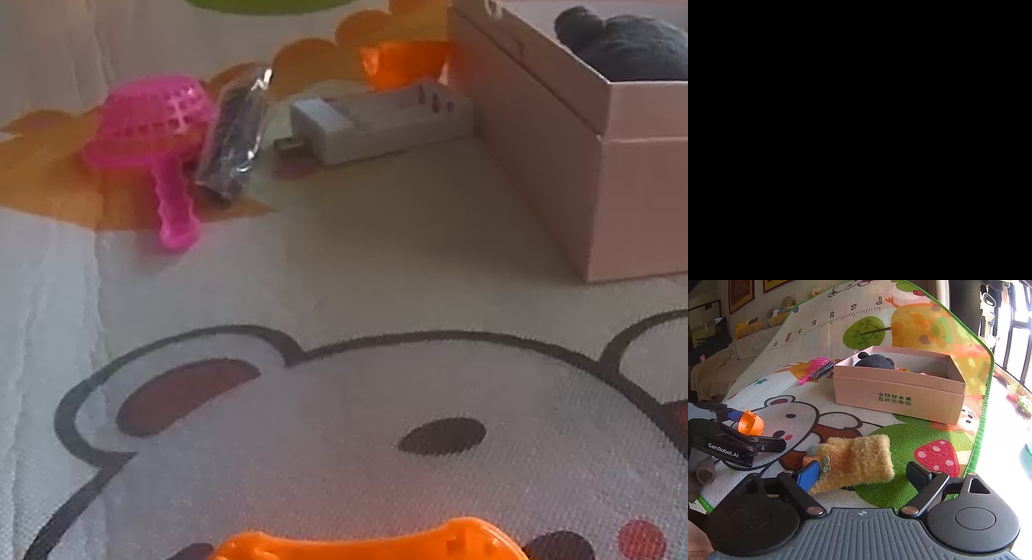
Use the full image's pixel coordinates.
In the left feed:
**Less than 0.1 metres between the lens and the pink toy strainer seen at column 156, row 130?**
no

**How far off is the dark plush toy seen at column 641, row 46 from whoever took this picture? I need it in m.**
Around 0.236 metres.

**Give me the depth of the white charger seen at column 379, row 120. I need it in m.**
0.339 metres or so.

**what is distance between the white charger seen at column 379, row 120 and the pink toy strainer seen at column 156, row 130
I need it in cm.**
roughly 10.5 centimetres

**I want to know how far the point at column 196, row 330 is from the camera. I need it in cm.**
23.1 centimetres or so.

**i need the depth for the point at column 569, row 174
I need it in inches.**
About 9.0 inches from the camera.

